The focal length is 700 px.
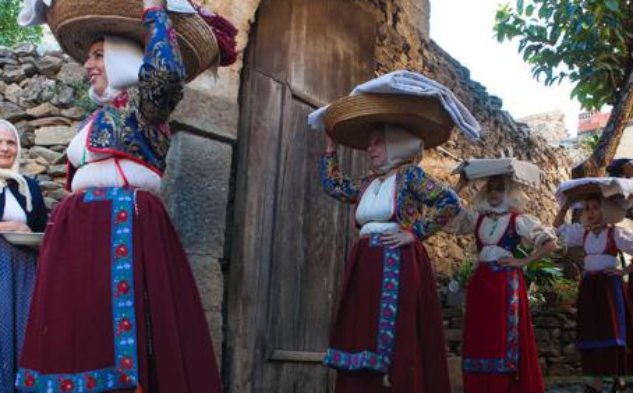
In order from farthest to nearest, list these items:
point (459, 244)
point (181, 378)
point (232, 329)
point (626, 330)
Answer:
point (459, 244) → point (626, 330) → point (232, 329) → point (181, 378)

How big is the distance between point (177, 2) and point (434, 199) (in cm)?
179

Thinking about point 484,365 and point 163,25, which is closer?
point 163,25

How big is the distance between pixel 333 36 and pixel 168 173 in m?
2.05

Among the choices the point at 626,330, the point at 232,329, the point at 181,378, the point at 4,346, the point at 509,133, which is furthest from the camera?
the point at 509,133

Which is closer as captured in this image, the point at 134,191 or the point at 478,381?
the point at 134,191

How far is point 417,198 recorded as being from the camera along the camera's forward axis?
12.6ft

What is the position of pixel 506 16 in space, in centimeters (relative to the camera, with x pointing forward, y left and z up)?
(844, -231, 219)

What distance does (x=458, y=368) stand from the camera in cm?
666

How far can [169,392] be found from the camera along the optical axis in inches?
95.4

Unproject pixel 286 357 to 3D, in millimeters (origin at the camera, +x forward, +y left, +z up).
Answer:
(4671, 200, -1078)

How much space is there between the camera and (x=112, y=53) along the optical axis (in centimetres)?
281

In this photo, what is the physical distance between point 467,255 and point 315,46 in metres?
3.26

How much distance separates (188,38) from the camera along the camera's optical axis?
9.48 feet

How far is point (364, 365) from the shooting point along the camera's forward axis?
358cm

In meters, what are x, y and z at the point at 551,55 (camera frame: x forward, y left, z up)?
(8.07, -2.73, 1.64)

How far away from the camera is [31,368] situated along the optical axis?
7.95 feet

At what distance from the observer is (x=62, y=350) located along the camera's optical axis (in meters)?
2.39

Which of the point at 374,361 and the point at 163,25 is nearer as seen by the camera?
the point at 163,25

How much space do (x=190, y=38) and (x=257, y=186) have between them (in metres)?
1.79

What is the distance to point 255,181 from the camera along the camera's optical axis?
180 inches

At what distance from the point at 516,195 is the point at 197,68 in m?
2.70

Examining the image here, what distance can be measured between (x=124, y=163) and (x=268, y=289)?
214 cm
